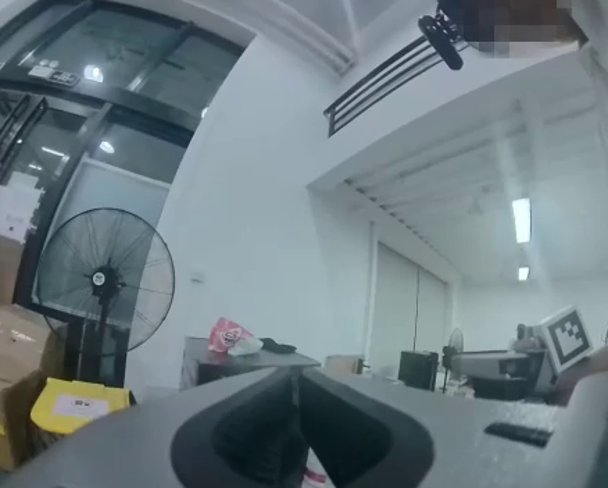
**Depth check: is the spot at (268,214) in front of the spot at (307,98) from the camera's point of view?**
yes

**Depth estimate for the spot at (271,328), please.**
5.5 ft

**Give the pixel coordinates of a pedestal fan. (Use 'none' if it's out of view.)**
(104,284)

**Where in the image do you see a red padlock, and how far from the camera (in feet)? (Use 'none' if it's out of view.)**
none

